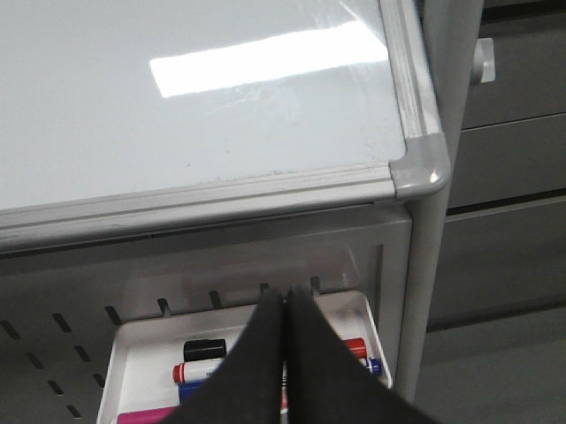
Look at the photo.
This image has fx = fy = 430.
How far is the surface at <258, 359> from where the picture was taken? Measure in inches. Answer in JSON.
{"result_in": 3.1}
i need the depth for the small white tray @ <149, 339>
Measure in inches. Answer in JSON.
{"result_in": 13.6}
Camera distance of the surface at <271, 166>? Measure in inches. Answer in JSON.
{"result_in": 9.3}
Report the depth value at the surface at <472, 355>. Measure in inches. Answer in JSON.
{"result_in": 44.1}
